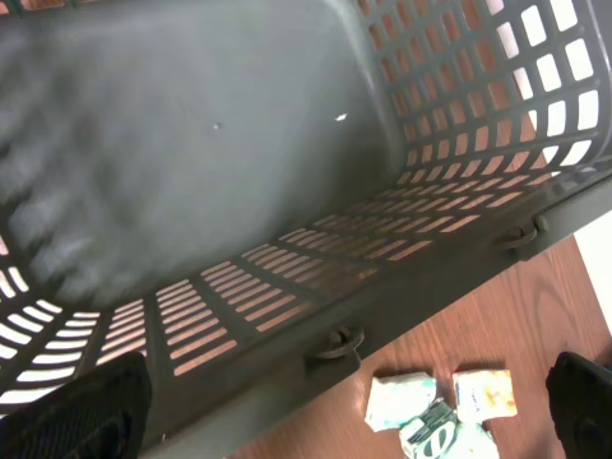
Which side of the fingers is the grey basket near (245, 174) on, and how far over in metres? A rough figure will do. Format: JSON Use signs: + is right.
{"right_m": -0.09}

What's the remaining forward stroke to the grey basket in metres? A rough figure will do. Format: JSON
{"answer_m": 0.31}

